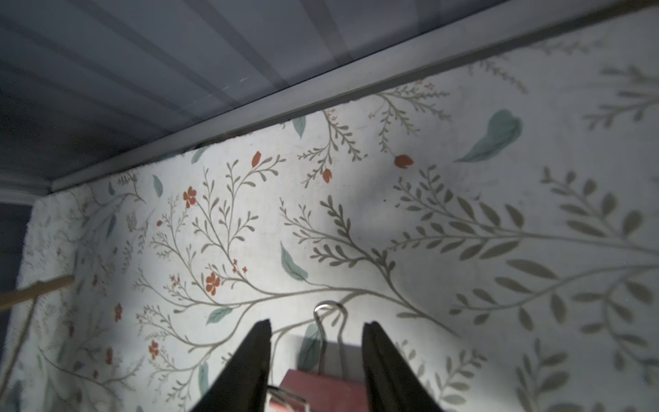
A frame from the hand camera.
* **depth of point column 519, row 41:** 9.9 cm
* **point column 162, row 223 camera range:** 21.4 cm
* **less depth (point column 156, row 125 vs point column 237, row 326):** Point column 237, row 326
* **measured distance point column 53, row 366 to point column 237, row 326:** 33.7 cm
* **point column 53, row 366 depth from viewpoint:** 29.4 cm
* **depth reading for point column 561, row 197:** 8.6 cm
